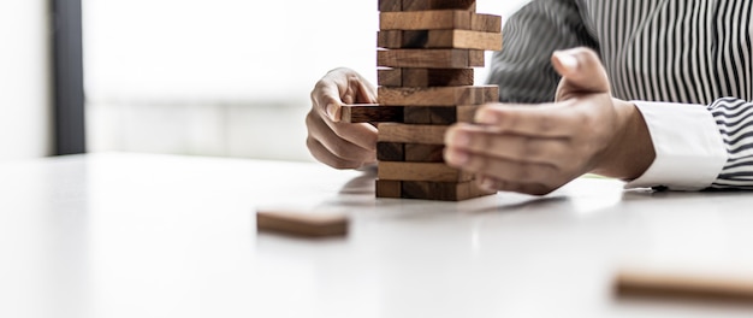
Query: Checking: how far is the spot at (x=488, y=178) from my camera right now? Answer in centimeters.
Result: Roughly 109.3 centimeters.
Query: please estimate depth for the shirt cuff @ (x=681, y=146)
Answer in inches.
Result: Roughly 49.2 inches.
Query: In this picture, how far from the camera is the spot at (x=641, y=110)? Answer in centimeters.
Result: Roughly 123.4 centimeters.
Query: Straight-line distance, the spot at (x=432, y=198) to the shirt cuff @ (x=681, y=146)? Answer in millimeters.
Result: Roughly 212 millimeters.
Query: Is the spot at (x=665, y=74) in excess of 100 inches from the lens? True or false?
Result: False.
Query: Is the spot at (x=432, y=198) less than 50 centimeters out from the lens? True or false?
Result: False.
